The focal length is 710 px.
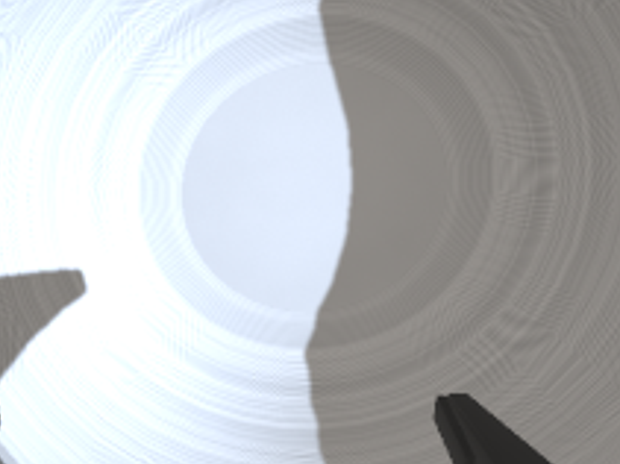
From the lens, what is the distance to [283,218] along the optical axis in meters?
0.210

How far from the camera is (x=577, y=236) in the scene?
0.670 feet

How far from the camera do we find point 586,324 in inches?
8.08

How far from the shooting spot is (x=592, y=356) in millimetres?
204

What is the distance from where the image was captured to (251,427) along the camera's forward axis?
218mm

